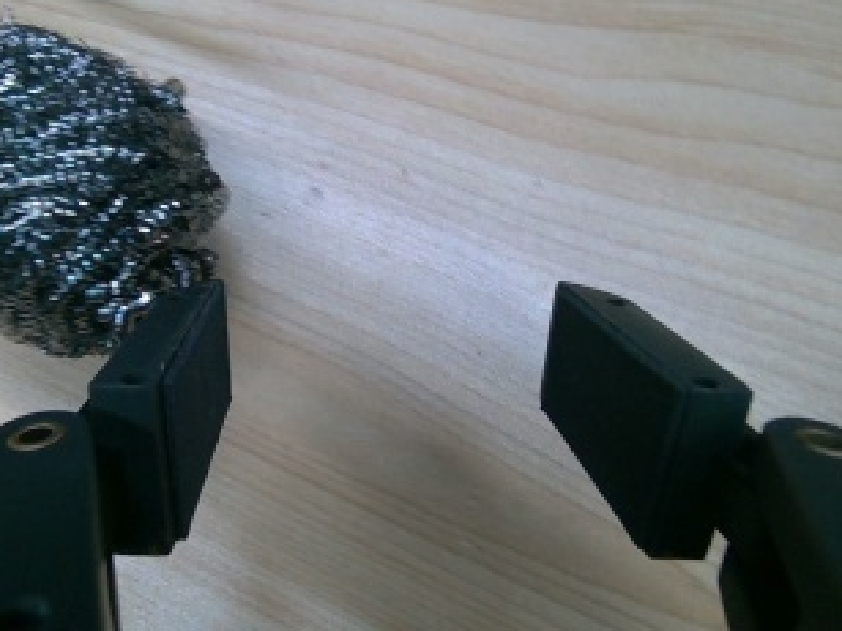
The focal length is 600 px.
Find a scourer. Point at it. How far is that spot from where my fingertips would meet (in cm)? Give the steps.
Where the fingertips would meet: pixel (385, 337), depth ≈ 11.2 cm
Scourer: pixel (58, 184), depth ≈ 9.5 cm
Ahead = object depth − fingertip depth = 9.5 − 11.2 = -1.7 cm
Right of the fingertips ≈ -5.3 cm
Down from the fingertips ≈ -2.5 cm
Straight-line distance = √(ahead² + right² + down²) = √((-1.7)² + (-5.3)² + (-2.5)²) = 6.1 cm
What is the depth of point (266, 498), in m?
0.13
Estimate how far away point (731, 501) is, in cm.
6.8
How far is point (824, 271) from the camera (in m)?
0.14
